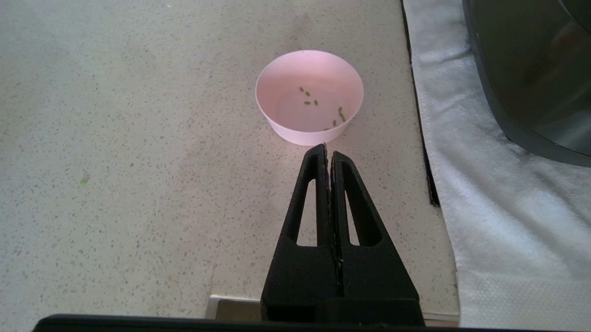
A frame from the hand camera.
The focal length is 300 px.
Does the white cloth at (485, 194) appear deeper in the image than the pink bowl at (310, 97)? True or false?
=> false
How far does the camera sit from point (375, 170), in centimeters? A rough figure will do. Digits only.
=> 33
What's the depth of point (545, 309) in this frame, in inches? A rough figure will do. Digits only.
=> 10
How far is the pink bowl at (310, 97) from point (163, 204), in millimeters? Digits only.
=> 208
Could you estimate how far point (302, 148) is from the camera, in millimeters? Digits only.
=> 338
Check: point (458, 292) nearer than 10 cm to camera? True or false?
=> false
